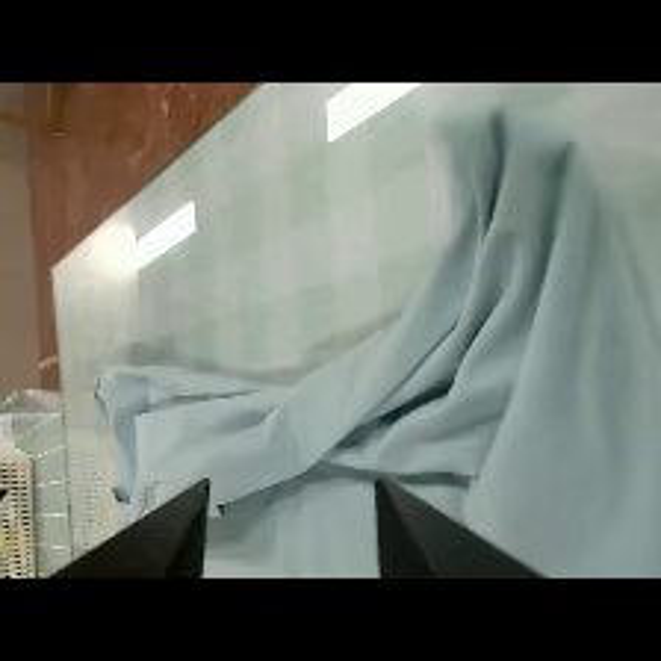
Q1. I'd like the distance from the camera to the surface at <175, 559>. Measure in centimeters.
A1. Depth: 15.1 cm.

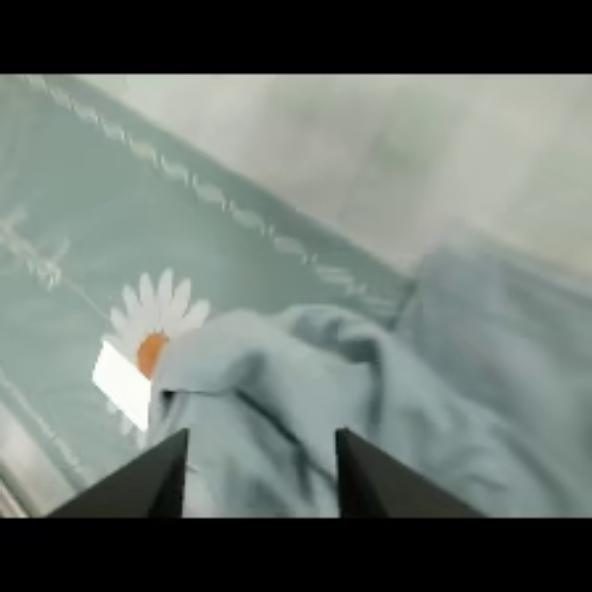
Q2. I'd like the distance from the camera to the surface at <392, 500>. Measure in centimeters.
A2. Depth: 14.3 cm.

